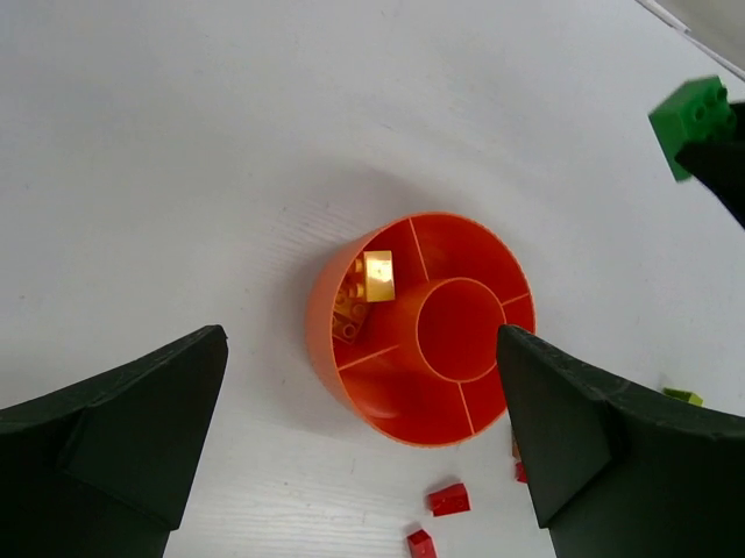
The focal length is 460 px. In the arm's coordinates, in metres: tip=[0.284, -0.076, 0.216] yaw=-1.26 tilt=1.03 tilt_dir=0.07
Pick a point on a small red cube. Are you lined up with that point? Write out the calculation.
Small red cube: pixel (448, 500)
Where the gripper would land if it went straight down: (265, 332)
Offset right in the image ≈ 0.150 m
Offset up in the image ≈ -0.140 m
Image right, in the arm's axes = (cos(yaw), sin(yaw)) = (cos(-1.26), sin(-1.26)) = (0.306, -0.952)
Image up, in the arm's axes = (-sin(yaw), cos(yaw)) = (0.952, 0.306)
Move = offset right · image right + offset up · image up = 0.150 · (0.306, -0.952) + (-0.140) · (0.952, 0.306) = (-0.087, -0.186) m
Goal = tip + move = (0.284, -0.076) + (-0.087, -0.186) = (0.197, -0.262) m
Distance to move = √((-0.087)² + (-0.186)²) = 0.205 m
Lined up (within 0.02 m)? 0.205 ≥ 0.02, so no
